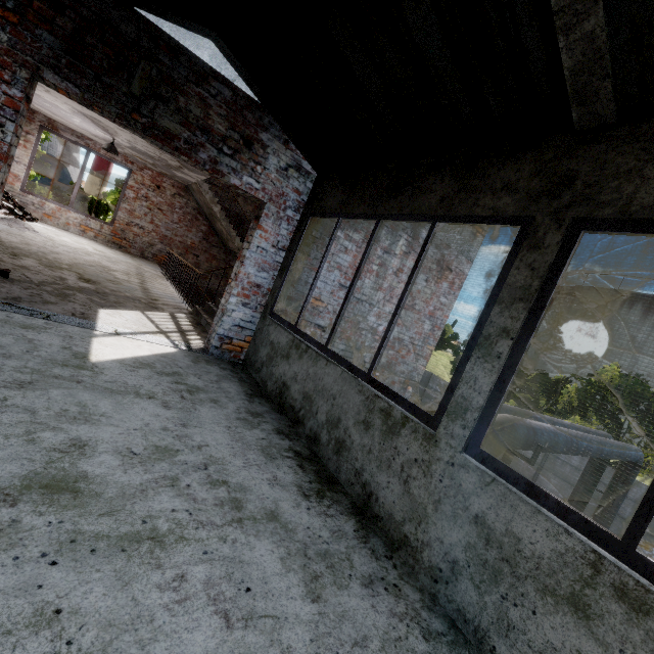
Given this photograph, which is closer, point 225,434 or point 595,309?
point 225,434

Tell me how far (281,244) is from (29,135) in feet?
37.0

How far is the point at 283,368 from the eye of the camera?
12.7 ft

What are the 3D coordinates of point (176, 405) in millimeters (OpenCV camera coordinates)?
(-1316, 683, 2855)

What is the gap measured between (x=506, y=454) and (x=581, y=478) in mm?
10190

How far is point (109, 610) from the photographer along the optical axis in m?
1.21

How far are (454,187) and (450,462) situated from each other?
6.76 feet

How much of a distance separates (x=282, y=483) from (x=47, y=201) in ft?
44.2

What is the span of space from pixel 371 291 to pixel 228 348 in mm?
2599

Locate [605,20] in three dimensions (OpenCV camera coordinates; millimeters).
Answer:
(1306, -1435, 1533)

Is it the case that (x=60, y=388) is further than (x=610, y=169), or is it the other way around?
(x=60, y=388)

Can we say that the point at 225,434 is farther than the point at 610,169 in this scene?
Yes

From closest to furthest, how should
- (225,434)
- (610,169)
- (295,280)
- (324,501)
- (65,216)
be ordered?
1. (610,169)
2. (324,501)
3. (225,434)
4. (295,280)
5. (65,216)

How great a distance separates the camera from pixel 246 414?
324 centimetres

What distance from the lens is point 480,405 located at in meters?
2.00

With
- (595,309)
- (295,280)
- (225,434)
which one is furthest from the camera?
(595,309)

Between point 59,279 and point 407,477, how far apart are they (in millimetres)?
5851

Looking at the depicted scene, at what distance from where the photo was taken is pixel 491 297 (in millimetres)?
2146

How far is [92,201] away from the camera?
86.7ft

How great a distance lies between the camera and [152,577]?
1383mm

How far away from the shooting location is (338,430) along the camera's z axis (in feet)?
9.48

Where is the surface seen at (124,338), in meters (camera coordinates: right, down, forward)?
(-2.40, 0.14, 3.87)

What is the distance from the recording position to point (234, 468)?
7.63 ft
